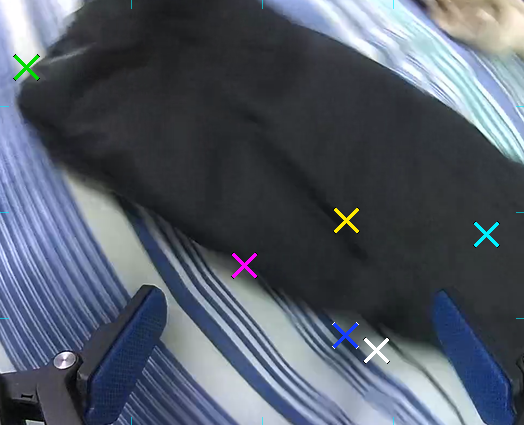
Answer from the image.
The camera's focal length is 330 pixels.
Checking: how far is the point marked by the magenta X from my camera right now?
13.4 cm from the camera.

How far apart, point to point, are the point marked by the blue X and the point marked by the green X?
Just about 20.3 cm.

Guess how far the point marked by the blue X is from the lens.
The camera is 14.1 cm from the point marked by the blue X.

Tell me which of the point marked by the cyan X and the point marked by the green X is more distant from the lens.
Looks like the point marked by the cyan X.

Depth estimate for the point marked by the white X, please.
It's roughly 14.3 cm from the lens.

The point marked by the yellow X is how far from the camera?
I'd say 14.5 cm.

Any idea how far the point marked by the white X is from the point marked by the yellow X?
Around 6.4 cm.

